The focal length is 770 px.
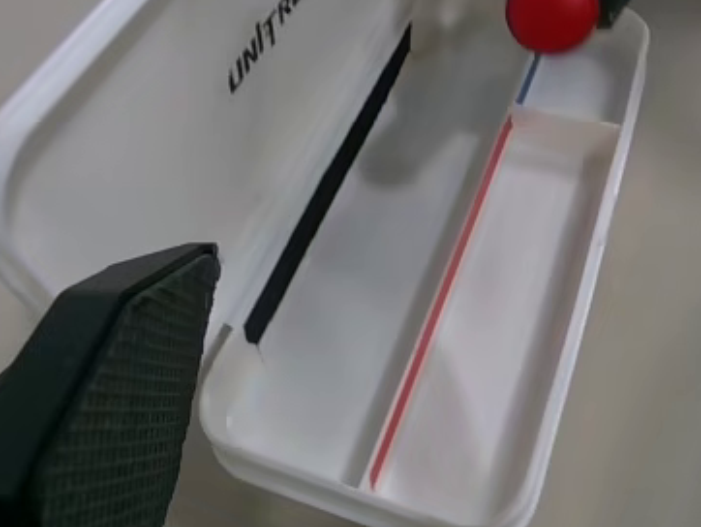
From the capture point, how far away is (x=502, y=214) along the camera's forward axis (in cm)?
22.1

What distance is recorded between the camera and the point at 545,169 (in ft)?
0.753

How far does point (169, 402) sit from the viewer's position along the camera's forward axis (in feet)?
0.287

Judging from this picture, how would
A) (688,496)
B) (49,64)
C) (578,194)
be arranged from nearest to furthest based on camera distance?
1. (49,64)
2. (688,496)
3. (578,194)

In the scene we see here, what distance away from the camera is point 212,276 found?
107 mm

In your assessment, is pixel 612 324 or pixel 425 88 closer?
pixel 612 324

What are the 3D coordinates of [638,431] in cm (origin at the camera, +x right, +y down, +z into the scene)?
(7.0, 4.1, 18.2)

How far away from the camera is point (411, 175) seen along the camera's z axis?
0.772 feet

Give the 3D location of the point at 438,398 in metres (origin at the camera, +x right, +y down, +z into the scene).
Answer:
(0.022, 0.034, 0.193)

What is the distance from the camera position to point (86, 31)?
130 mm

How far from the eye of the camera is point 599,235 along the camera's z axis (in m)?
0.203

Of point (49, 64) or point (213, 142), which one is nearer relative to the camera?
point (49, 64)

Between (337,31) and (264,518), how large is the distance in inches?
5.57

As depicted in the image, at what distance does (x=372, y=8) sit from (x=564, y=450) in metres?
0.157

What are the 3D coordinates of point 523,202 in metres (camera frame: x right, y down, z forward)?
(0.052, -0.018, 0.223)

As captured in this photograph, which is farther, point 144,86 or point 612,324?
point 612,324

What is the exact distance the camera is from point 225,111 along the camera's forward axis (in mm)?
185

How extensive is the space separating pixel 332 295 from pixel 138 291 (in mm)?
135

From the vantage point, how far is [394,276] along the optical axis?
8.50 inches

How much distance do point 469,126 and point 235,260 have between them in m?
0.090

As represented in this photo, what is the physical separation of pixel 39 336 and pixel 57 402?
10mm

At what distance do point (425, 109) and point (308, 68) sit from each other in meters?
0.047

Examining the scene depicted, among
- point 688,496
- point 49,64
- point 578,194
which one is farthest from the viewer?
point 578,194
